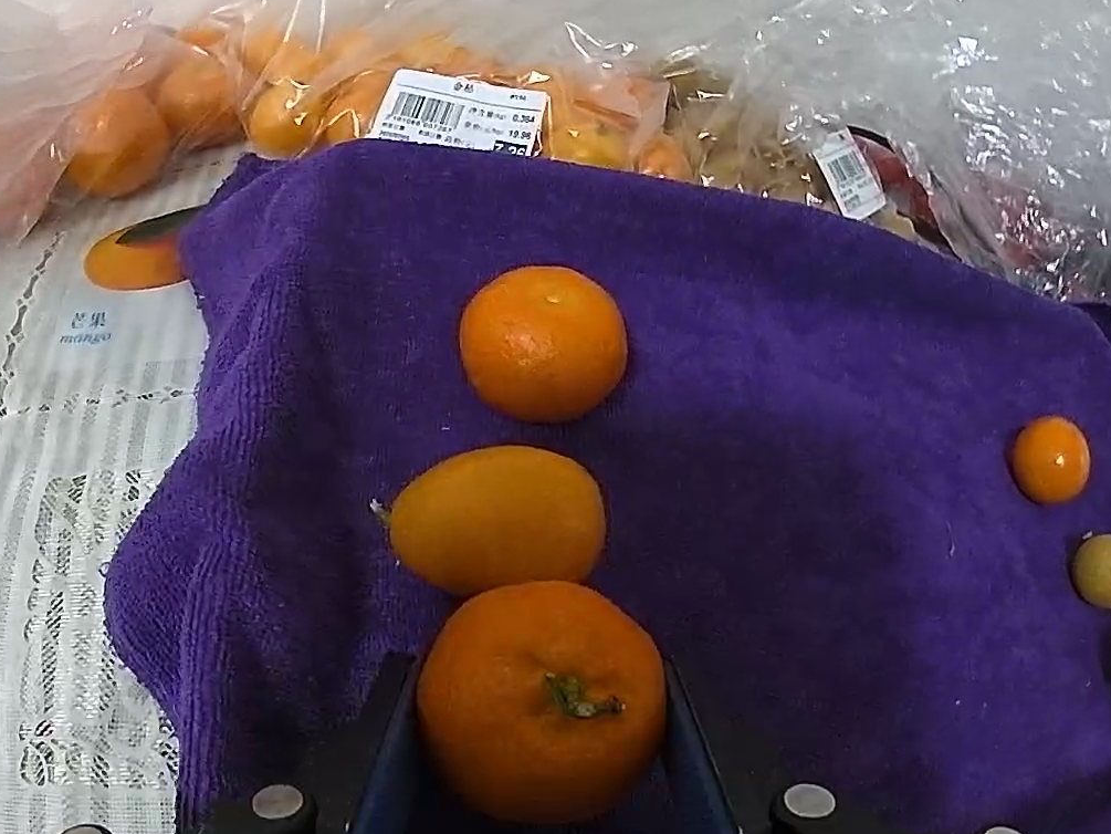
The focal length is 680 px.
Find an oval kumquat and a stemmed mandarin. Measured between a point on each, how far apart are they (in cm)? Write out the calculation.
Oval kumquat: pixel (498, 520), depth ≈ 12.4 cm
Stemmed mandarin: pixel (542, 700), depth ≈ 9.9 cm
Offset across the image ≈ 2.7 cm
Depth offset = 12.4 − 9.9 = 2.5 cm
Total distance = √(offset across the image² + depth offset²) = √(2.7² + 2.5²) = 3.7 cm
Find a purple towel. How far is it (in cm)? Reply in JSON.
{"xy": [829, 418], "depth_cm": 19.5}
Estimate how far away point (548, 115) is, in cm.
20.9
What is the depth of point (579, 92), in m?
0.214
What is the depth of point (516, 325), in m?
0.151
